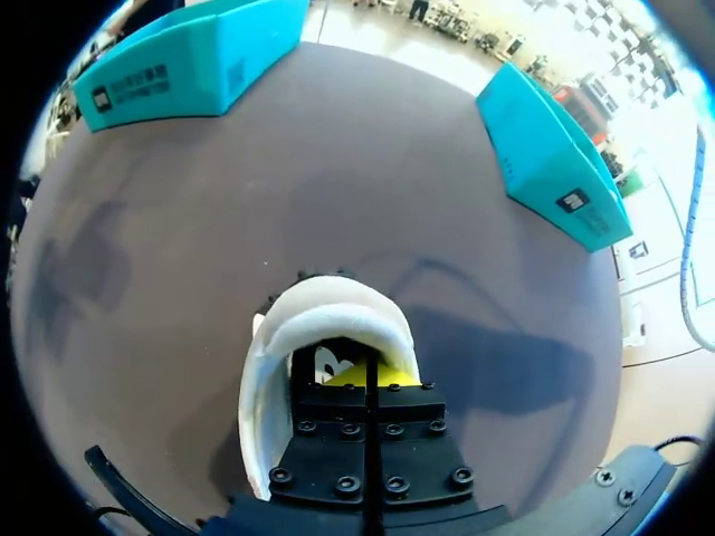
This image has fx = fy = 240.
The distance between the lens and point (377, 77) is 30 centimeters.
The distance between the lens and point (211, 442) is 12 centimeters.
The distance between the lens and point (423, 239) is 22 centimeters.
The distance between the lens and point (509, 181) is 30 centimeters.
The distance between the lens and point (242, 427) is 7 centimeters.
